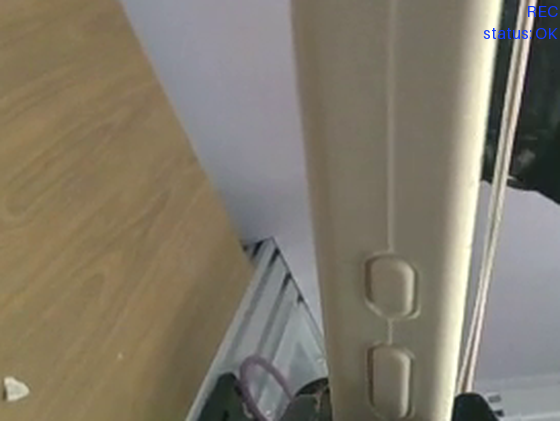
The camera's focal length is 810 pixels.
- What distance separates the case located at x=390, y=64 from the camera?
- 5.4 cm.
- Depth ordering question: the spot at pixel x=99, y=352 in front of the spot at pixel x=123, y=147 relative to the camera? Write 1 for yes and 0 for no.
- 1
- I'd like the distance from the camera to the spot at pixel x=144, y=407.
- 55.3 cm.
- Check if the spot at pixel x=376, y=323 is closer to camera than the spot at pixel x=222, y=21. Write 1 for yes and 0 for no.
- 1
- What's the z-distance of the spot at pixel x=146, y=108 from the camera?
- 68.4 cm.
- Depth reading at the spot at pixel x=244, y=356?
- 70.7 cm.
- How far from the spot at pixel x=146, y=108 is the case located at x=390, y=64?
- 64.5 cm.
